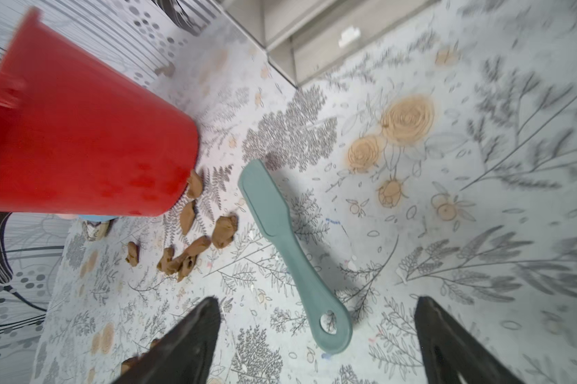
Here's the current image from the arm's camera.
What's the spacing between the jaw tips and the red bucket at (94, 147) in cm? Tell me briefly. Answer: Something like 27.7cm.
